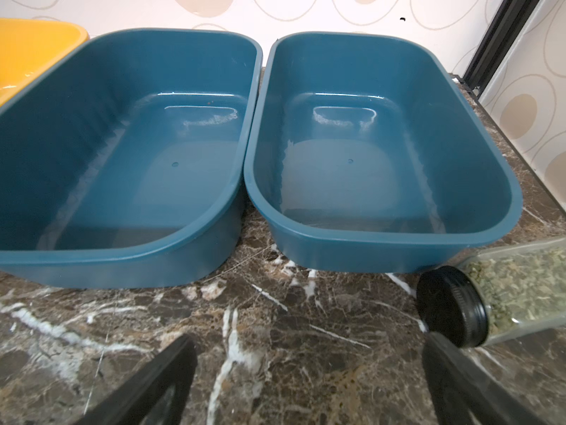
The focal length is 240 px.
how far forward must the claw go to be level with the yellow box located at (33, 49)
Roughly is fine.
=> about 23 cm
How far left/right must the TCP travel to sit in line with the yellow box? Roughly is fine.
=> left 29 cm
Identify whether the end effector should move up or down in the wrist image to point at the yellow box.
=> up
